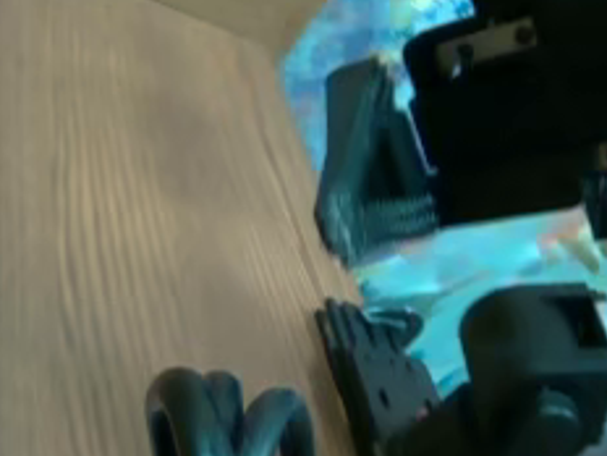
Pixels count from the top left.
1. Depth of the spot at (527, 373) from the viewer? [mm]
The depth is 439 millimetres.
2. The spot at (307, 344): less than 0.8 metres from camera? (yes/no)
Yes.
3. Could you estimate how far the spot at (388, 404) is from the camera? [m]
The spot at (388, 404) sits about 0.575 metres away.
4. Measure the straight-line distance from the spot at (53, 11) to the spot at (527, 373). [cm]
52.3 centimetres or so.
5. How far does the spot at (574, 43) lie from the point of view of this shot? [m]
Somewhere near 0.268 metres.
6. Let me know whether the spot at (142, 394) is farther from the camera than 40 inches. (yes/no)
No.
